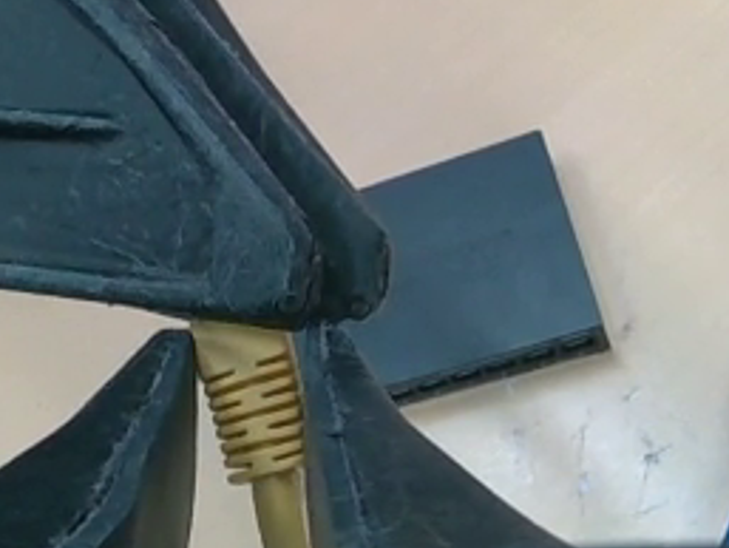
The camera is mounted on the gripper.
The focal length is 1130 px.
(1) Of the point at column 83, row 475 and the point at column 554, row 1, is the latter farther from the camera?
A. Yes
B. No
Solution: A. Yes
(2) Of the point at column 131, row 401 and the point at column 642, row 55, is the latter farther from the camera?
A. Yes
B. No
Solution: A. Yes
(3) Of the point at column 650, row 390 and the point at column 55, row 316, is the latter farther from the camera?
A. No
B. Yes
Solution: B. Yes
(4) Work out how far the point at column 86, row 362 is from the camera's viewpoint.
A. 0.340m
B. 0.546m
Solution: B. 0.546m
